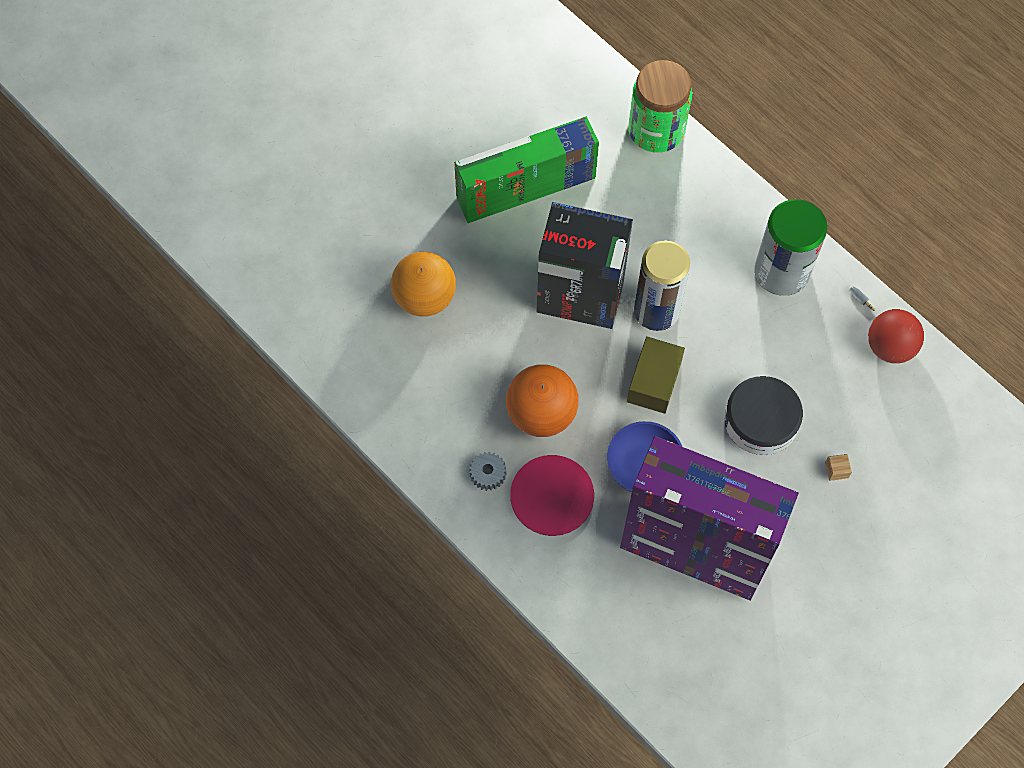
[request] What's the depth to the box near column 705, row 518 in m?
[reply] 1.67 meters
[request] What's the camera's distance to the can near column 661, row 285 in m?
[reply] 1.85 meters
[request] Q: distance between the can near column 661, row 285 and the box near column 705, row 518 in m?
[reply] 0.30 meters
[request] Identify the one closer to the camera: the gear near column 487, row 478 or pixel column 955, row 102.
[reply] the gear near column 487, row 478
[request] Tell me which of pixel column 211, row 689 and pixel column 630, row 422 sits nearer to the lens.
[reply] pixel column 630, row 422
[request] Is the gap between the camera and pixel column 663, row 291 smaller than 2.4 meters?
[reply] yes
